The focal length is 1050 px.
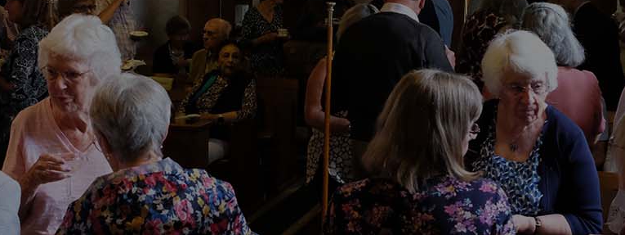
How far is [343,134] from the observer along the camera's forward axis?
4534 millimetres

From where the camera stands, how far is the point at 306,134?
26.1 ft

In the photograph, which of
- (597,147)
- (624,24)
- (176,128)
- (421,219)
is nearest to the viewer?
(421,219)

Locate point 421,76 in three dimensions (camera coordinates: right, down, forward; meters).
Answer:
(0.24, -0.09, 2.33)

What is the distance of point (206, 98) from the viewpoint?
252 inches

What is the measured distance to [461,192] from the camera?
7.34 ft

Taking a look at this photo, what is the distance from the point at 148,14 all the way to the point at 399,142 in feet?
28.4

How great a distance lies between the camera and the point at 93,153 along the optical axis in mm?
3047

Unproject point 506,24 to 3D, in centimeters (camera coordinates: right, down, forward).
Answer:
(86, -41, 462)

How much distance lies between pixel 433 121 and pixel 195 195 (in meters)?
0.54

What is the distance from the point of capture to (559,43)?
403cm

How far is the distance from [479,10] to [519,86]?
1.86 metres

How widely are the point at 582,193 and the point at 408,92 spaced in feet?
3.09

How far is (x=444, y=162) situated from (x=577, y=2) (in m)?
4.79

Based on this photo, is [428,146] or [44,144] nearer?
[428,146]

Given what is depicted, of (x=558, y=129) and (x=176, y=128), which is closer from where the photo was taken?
(x=558, y=129)

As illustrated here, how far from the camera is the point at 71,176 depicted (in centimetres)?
294

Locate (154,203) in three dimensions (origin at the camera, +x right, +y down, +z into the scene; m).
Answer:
(-0.34, 0.18, 2.25)

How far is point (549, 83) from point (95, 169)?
4.45 feet

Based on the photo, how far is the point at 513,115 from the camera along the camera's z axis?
121 inches

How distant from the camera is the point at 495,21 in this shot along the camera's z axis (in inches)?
181

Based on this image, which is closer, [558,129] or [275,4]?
[558,129]

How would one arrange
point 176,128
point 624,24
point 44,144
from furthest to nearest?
point 624,24
point 176,128
point 44,144
